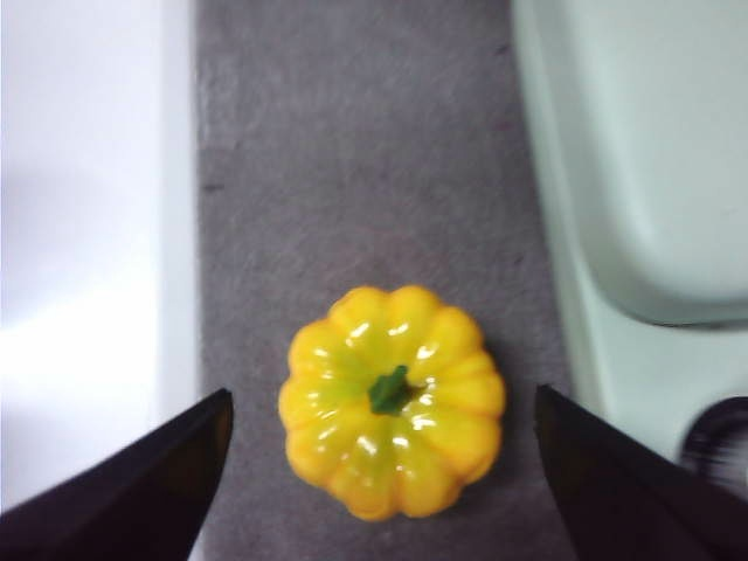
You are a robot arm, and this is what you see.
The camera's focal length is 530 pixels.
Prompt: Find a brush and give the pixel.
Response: not in view

